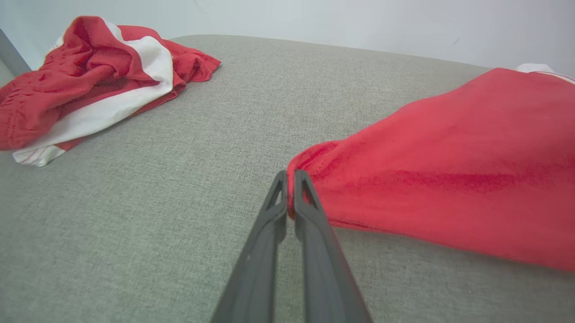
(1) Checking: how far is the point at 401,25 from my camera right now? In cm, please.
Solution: 46.5 cm
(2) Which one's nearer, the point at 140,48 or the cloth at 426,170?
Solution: the cloth at 426,170
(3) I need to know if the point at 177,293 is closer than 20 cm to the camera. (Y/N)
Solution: Y
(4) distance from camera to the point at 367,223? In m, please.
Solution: 0.132 m
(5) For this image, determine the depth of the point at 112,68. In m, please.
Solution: 0.186 m
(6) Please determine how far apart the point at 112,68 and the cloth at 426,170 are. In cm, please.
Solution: 27.0 cm
